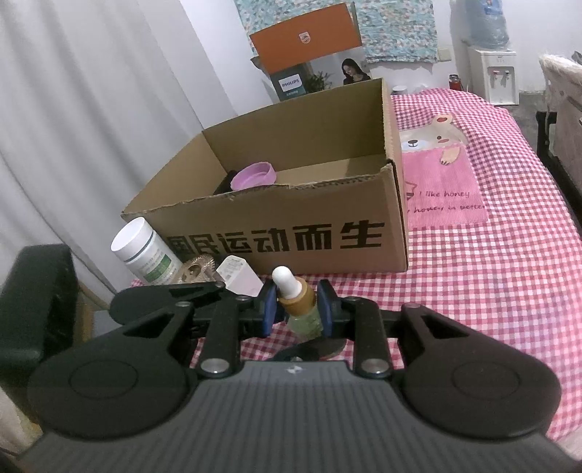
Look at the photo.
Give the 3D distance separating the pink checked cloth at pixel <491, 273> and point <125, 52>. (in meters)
1.682
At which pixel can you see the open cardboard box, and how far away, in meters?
<291, 233>, 0.233 m
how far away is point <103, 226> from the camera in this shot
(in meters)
1.042
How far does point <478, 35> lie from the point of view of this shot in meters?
1.036
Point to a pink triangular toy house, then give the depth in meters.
Not in the image
